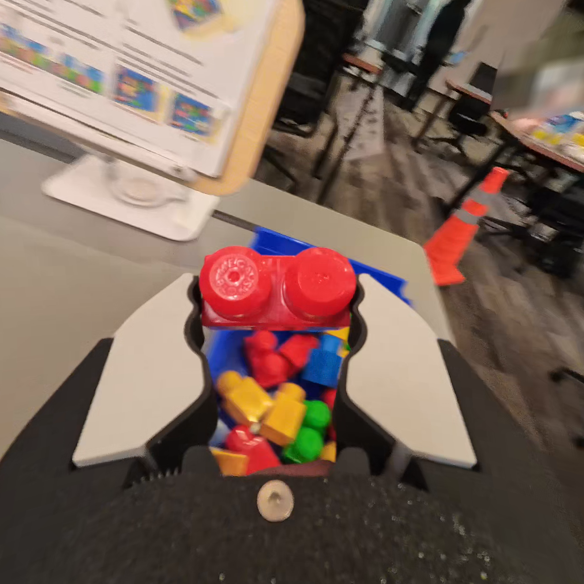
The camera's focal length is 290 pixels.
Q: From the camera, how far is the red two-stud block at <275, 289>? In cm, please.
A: 11.8 centimeters
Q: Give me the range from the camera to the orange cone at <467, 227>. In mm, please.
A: 1691 millimeters
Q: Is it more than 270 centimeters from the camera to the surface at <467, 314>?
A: No
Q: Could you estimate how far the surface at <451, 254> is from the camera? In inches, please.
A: 72.0 inches
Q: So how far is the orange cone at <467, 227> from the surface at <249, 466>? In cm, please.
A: 182.9 centimeters
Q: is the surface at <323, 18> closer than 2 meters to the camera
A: Yes
